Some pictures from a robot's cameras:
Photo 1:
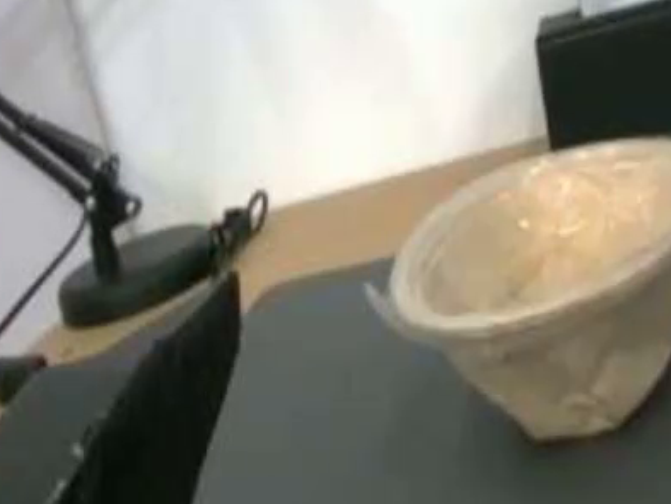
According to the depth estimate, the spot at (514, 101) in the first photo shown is 85 centimeters from the camera.
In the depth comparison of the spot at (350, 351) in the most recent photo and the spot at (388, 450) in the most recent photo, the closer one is the spot at (388, 450) in the most recent photo.
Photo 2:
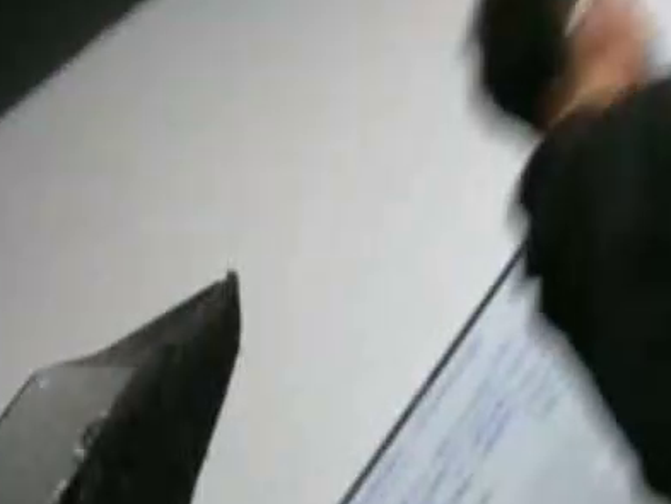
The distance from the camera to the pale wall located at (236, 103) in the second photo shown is 314 centimeters.
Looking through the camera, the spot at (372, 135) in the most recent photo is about 310 centimeters away.
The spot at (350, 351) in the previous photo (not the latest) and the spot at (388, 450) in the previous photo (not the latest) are 12 centimeters apart.
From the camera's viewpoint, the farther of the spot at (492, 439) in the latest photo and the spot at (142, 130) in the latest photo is the spot at (142, 130) in the latest photo.
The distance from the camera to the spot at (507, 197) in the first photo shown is 45 centimeters.
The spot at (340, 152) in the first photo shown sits 91 centimeters from the camera.
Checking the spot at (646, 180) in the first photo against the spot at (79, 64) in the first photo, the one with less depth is the spot at (646, 180) in the first photo.
